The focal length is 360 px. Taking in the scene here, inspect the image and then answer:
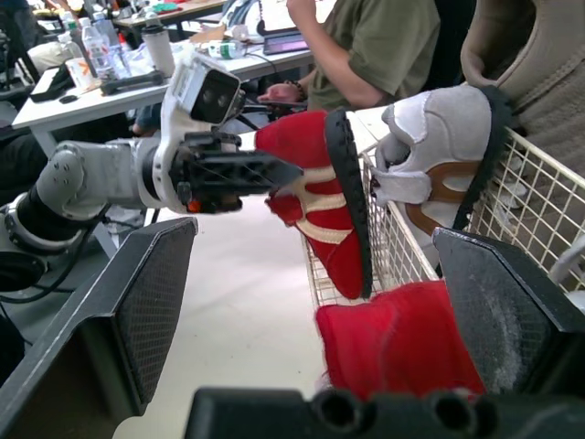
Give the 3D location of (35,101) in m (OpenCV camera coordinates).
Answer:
(-0.820, -0.380, 1.107)

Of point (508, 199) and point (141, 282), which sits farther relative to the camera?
point (508, 199)

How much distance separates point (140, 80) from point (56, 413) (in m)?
1.212

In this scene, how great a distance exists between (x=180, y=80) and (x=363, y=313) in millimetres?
221

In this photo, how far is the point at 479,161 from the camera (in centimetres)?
22.9

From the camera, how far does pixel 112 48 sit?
3.837 feet

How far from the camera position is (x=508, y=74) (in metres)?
0.215

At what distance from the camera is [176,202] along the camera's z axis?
27.9cm

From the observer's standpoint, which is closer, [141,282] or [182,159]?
[141,282]

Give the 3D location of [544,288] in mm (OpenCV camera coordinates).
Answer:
(47, 13, 66)

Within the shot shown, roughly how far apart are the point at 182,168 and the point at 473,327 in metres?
0.235

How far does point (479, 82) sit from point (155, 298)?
0.247 m

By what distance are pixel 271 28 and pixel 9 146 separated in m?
0.963

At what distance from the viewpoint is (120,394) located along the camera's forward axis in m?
0.064

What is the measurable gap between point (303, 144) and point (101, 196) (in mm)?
181

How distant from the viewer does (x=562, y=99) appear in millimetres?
204

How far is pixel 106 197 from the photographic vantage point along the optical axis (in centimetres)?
29.9

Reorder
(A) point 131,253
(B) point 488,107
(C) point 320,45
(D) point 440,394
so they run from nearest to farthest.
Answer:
(D) point 440,394
(A) point 131,253
(B) point 488,107
(C) point 320,45

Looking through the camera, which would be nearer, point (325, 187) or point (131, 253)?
point (131, 253)

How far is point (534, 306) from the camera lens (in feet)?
0.206

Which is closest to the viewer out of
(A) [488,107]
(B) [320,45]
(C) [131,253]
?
(C) [131,253]

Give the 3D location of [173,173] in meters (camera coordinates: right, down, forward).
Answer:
(-0.092, -0.036, 0.271)

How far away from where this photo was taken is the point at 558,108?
0.680ft
